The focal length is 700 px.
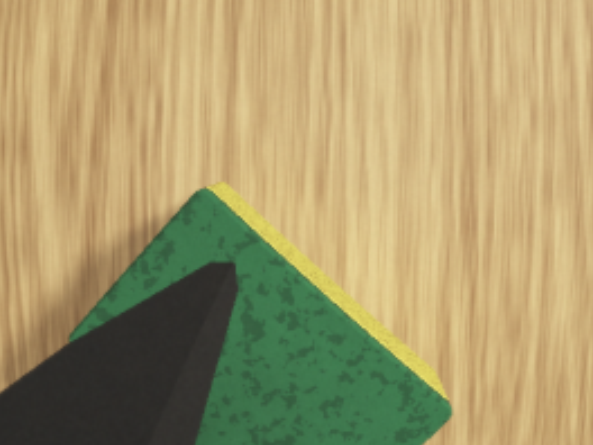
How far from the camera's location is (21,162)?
236 millimetres

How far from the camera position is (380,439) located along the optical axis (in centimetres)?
20.2

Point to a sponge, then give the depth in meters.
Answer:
[288,362], 0.201 meters

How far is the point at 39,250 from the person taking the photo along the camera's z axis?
23.9 centimetres

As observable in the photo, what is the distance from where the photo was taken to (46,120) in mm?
234

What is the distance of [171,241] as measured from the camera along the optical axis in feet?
0.651

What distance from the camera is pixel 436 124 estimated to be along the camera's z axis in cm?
22.7

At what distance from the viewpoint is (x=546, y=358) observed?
0.235 metres

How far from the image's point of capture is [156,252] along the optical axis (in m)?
0.199
